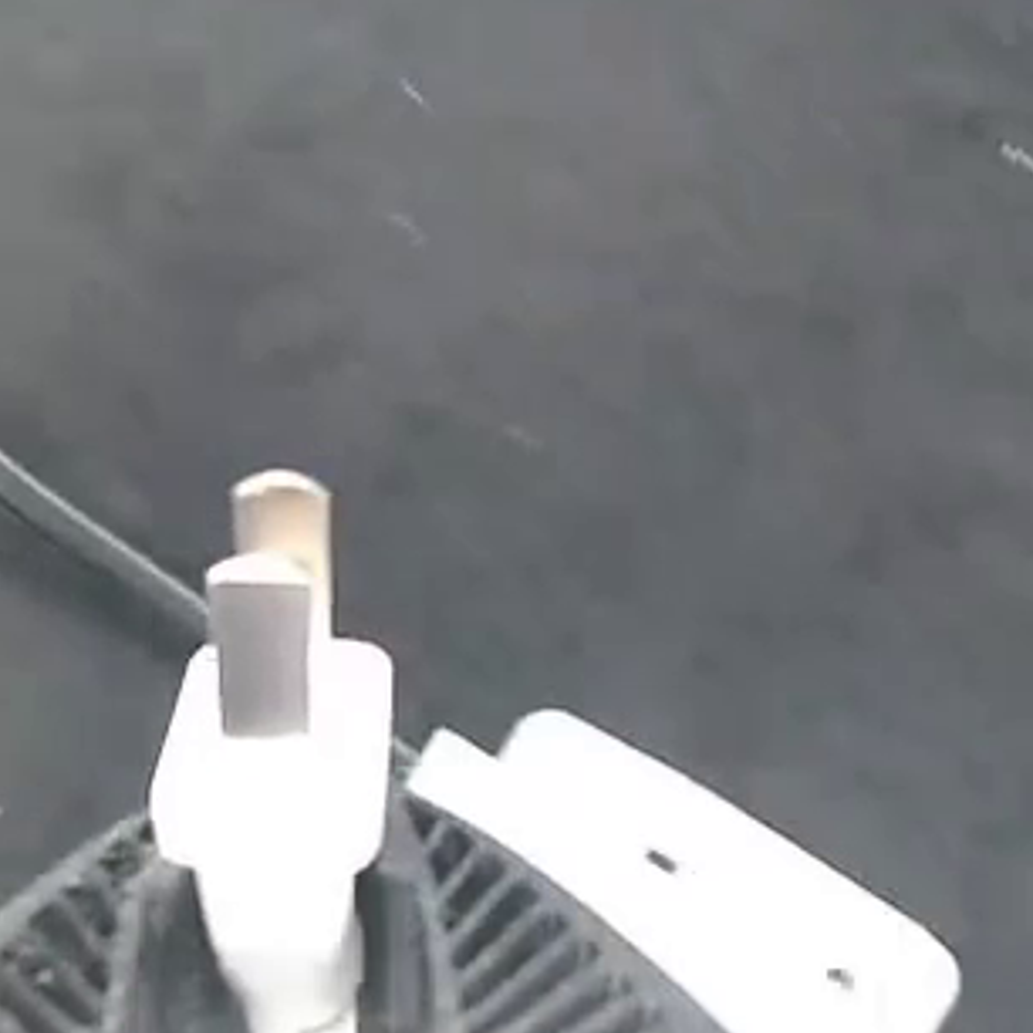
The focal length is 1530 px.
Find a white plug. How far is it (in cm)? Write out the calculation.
Pixel: (275, 761)
Endpoints: (150, 801), (382, 823)
Size in the image = sqrt((382 - 150)**2 + (823 - 801)**2) = 233 px
Actual size ~ 1.8 cm
Distance = focal length * actual size / size in the image = 1530 * 1.8 / 233 = 11.8 cm
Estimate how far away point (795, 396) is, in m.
0.188
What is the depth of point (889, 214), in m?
0.193
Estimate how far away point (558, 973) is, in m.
0.104
